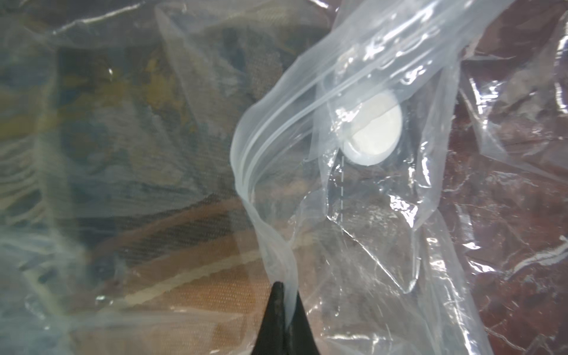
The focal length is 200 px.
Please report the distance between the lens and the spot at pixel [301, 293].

164 mm

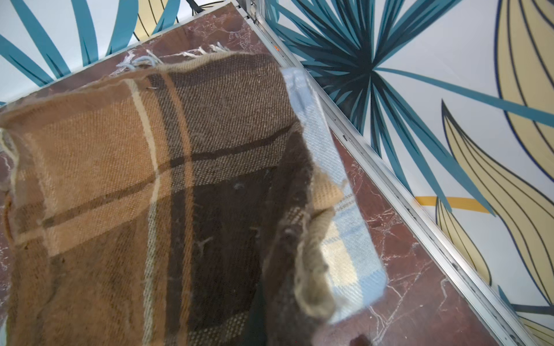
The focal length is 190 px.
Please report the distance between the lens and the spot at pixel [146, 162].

170 mm

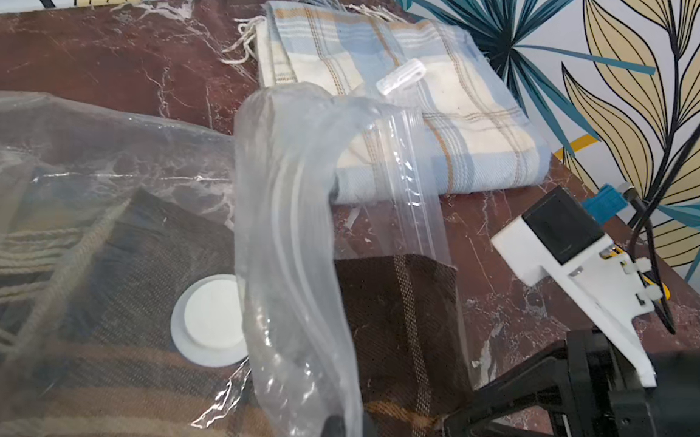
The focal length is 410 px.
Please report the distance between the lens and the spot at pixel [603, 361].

207 mm

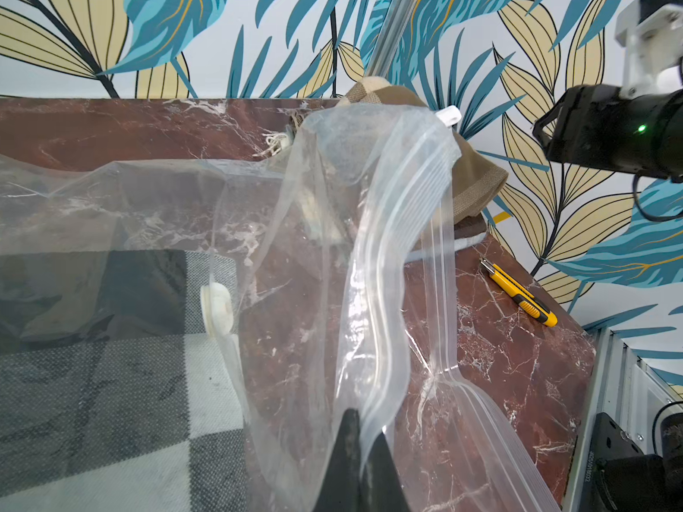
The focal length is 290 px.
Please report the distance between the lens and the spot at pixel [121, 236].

305 mm

